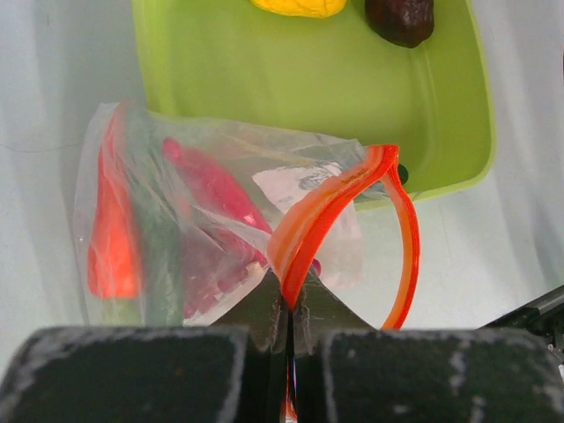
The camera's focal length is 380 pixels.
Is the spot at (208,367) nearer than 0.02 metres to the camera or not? no
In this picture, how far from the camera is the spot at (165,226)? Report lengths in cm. ~31.4 centimetres
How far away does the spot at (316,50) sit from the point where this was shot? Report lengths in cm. ~42.4 centimetres
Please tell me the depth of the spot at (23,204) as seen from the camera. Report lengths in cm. ~30.9 centimetres
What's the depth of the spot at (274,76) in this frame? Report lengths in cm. ~40.3 centimetres
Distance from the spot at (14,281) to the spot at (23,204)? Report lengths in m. ~0.061 metres
